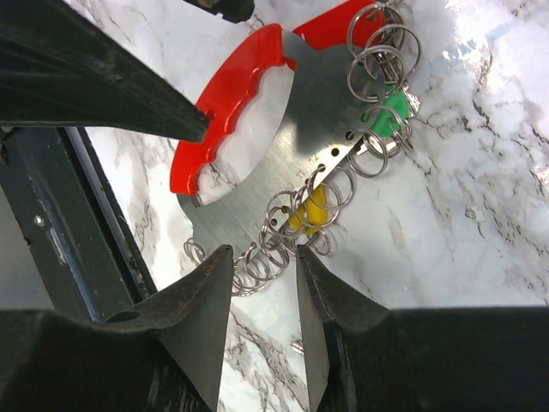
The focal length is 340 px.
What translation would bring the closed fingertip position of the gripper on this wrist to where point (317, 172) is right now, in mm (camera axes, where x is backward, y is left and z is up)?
(-19, -26, 37)

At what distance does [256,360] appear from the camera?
217 millimetres

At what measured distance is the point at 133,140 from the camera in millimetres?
238

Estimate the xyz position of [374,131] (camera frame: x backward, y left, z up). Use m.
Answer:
(-0.150, -0.044, 0.034)

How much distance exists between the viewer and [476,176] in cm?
13.7

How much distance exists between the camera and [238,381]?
0.23 metres

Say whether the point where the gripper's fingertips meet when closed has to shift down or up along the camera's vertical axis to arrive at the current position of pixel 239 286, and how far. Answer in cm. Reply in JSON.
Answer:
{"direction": "down", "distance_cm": 3.0}

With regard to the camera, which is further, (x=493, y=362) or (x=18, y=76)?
(x=18, y=76)

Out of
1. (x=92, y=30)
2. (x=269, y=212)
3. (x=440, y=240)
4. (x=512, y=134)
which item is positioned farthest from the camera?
(x=269, y=212)

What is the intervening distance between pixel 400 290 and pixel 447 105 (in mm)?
86

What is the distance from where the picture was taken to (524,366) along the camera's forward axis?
30 millimetres

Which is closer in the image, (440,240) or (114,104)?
(114,104)

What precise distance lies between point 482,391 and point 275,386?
20.9cm

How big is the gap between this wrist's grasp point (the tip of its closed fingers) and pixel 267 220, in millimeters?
44

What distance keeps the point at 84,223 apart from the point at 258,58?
216 mm

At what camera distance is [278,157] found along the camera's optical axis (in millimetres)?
179

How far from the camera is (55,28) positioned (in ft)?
0.21

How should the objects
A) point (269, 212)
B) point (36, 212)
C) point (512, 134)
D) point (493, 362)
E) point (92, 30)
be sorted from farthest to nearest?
point (36, 212)
point (269, 212)
point (512, 134)
point (92, 30)
point (493, 362)

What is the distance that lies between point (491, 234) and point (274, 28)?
13.7 cm

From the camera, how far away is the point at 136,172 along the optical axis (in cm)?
24.2

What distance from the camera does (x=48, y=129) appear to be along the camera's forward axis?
0.955 feet

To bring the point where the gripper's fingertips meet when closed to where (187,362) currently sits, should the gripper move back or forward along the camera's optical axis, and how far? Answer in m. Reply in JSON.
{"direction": "back", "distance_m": 0.072}

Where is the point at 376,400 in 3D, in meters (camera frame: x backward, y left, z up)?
(-0.045, -0.013, -0.026)

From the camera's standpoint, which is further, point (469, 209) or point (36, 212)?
point (36, 212)

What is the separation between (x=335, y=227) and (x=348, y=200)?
0.053 ft

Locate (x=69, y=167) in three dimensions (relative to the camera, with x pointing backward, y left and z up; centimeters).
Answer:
(-28.6, 17.7, 3.4)
